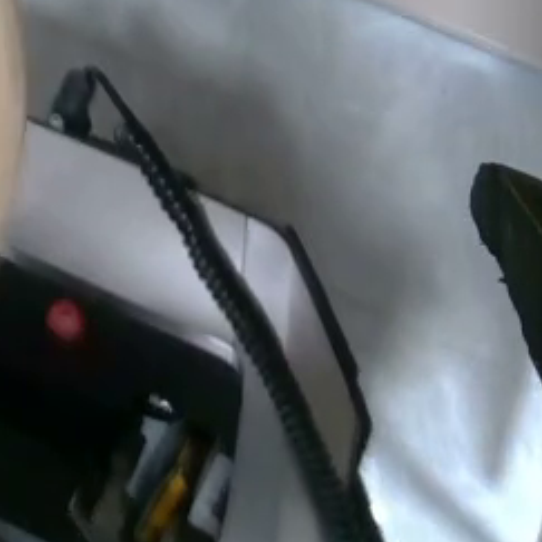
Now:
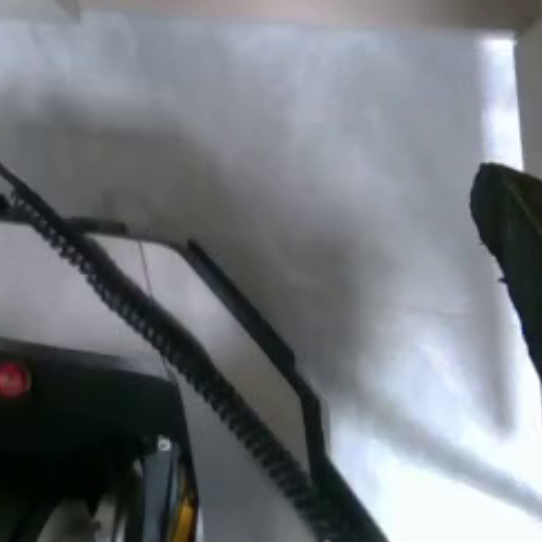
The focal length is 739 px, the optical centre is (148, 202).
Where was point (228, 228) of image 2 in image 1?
[285, 210]
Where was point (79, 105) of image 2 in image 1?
[168, 37]
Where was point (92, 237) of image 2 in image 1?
[195, 197]
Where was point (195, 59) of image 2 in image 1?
[305, 27]
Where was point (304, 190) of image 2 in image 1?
[374, 196]
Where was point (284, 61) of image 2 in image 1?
[395, 58]
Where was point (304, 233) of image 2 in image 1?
[360, 238]
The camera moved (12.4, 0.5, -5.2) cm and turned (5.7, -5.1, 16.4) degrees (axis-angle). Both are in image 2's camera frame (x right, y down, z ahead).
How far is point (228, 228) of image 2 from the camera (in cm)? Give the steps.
Same point in image 1: (285, 210)
Lens distortion: small
Without the rotation = (285, 210) rotated by (-5.7, 5.1, -16.4) degrees = (361, 234)
Disparity in x = 361 - 228 = 133 px
Pixels from centre = 361 - 148 = 213 px
Depth = (focal length · move right - pixels from centre · move ahead) / disparity = (739 · 12.4 - 213 · (-5.2)) / 133 = (9163.6 - (-1107.6)) / 133 = 10271.2 / 133 = 77.2 cm
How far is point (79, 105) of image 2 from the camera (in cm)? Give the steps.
Same point in image 1: (168, 37)
Lens distortion: small
Without the rotation = (168, 37) rotated by (-5.7, 5.1, -16.4) degrees = (196, 103)
Disparity in x = 196 - 79 = 117 px
Pixels from centre = 196 - 148 = 48 px
Depth = (focal length · move right - pixels from centre · move ahead) / disparity = (739 · 12.4 - 48 · (-5.2)) / 117 = (9163.6 - (-249.6)) / 117 = 9413.2 / 117 = 80.5 cm
